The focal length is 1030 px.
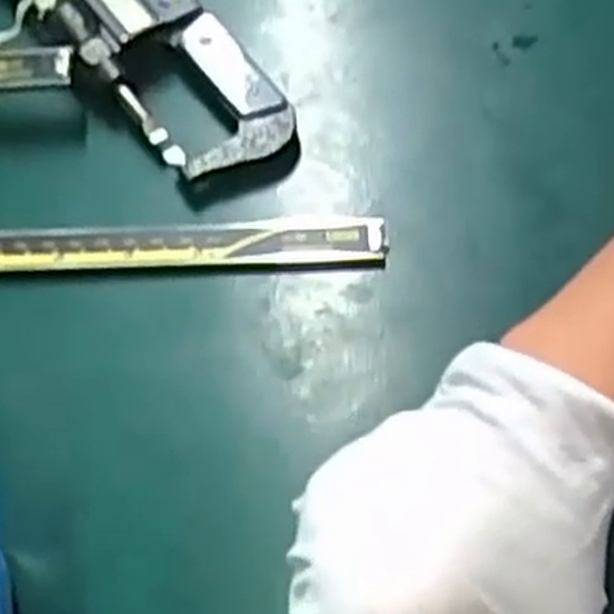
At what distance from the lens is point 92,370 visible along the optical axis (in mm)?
366

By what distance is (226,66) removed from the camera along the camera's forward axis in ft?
1.36

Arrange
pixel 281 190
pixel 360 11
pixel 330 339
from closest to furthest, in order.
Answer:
pixel 330 339 < pixel 281 190 < pixel 360 11

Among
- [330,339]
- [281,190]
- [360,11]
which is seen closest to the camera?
[330,339]

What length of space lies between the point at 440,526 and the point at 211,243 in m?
0.16

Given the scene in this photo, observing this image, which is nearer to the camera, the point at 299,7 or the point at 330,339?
the point at 330,339

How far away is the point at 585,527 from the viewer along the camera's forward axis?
263mm

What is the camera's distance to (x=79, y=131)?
0.43 m

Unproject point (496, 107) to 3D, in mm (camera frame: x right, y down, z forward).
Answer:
(74, -77, 408)

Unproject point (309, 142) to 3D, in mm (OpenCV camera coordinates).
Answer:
(2, -62, 407)

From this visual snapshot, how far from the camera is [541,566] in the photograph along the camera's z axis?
256 mm

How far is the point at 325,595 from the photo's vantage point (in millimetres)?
262

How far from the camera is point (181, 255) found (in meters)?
0.38

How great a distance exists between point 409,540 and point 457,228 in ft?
0.50

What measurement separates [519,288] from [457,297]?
0.02 metres

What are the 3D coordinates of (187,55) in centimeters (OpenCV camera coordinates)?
(-4.5, -9.5, 41.8)

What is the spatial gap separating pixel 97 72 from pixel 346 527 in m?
0.23

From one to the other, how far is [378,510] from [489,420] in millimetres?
39

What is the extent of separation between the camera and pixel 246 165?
39.8 cm

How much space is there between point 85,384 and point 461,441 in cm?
14.6

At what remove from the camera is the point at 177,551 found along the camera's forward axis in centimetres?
33.4

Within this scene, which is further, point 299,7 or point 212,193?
point 299,7
